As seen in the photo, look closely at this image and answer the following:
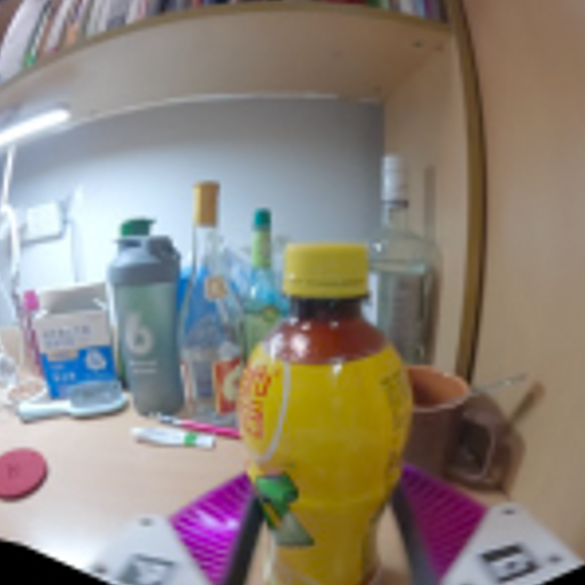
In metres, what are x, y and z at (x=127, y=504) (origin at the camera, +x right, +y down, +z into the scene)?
(-0.151, 0.176, 0.230)

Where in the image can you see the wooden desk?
(45,543)

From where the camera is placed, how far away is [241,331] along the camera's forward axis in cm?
40.5

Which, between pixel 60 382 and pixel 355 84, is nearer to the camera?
pixel 60 382

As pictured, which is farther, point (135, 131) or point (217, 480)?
point (135, 131)

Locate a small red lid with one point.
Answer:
[17,473]

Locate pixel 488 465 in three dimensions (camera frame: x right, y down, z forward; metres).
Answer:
(0.176, 0.153, 0.244)

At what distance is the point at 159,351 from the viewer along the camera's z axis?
380mm

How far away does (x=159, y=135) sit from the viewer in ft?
2.023

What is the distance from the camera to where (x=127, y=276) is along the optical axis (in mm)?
356

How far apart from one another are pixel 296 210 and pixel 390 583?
623 millimetres

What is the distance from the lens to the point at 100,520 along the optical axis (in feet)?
0.665

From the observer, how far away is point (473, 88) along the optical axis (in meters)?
0.274

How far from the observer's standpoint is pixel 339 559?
101 mm

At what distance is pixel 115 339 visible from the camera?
45.7 centimetres

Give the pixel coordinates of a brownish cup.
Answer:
[441,406]

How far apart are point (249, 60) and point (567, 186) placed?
389mm

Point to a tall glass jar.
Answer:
(402,268)

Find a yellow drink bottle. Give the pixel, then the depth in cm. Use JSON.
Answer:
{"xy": [323, 425], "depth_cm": 8.6}

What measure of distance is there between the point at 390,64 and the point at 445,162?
0.169m

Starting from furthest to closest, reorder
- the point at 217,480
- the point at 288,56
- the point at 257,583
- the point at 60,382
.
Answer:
the point at 60,382 > the point at 288,56 > the point at 217,480 > the point at 257,583

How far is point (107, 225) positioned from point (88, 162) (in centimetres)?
16.0
